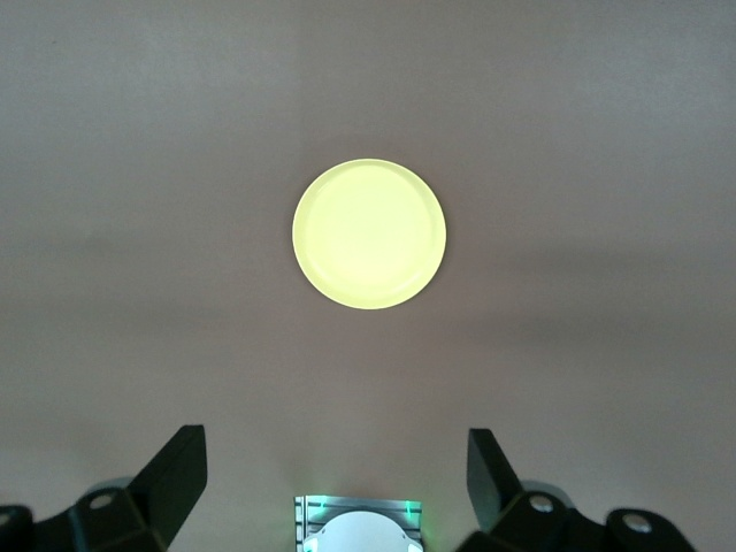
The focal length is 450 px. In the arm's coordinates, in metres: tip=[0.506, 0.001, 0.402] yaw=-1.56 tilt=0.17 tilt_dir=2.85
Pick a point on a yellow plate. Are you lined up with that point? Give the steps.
Yellow plate: pixel (369, 235)
Going straight down, the gripper lands at: (375, 236)
Offset right in the image ≈ -0.007 m
Offset up in the image ≈ 0.001 m
Image right, in the arm's axes = (cos(yaw), sin(yaw)) = (cos(-1.56), sin(-1.56)) = (0.011, -1.000)
Image up, in the arm's axes = (-sin(yaw), cos(yaw)) = (1.000, 0.011)
Move = offset right · image right + offset up · image up = -0.007 · (0.011, -1.000) + 0.001 · (1.000, 0.011) = (0.001, 0.007) m
Goal = tip + move = (0.506, 0.001) + (0.001, 0.007) = (0.507, 0.008) m
Distance to move = √(0.001² + 0.007²) = 0.007 m
Lined up (within 0.02 m)? 0.007 < 0.02, so yes
